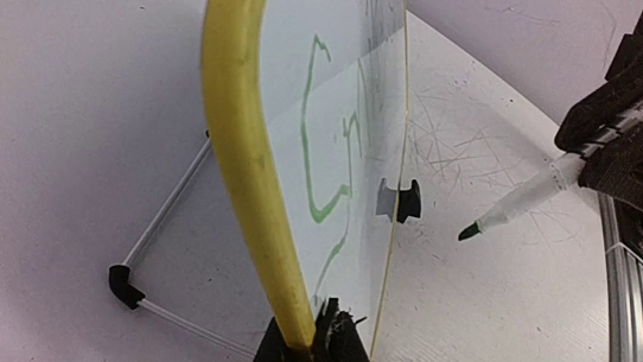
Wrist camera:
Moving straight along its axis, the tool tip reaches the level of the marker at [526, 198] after 2.2 centimeters.
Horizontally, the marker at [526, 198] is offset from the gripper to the right.
